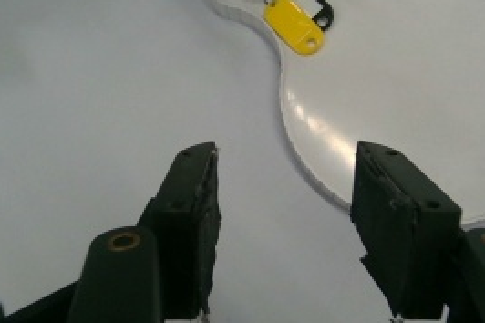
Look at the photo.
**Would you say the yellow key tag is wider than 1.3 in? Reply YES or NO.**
NO

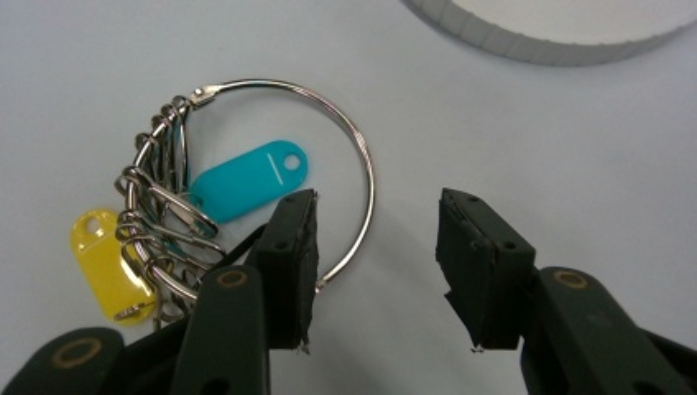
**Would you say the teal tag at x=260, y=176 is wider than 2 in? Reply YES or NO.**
NO

